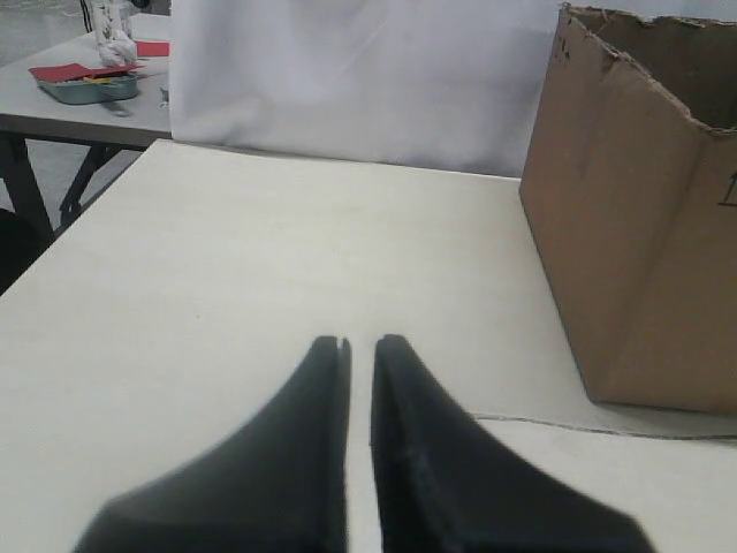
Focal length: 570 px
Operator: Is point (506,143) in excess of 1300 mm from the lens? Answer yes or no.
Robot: no
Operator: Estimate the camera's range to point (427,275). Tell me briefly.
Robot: Looks like 483 mm.
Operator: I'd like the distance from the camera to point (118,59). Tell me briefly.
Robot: Point (118,59) sits about 978 mm away.
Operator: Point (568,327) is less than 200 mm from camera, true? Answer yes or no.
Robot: no
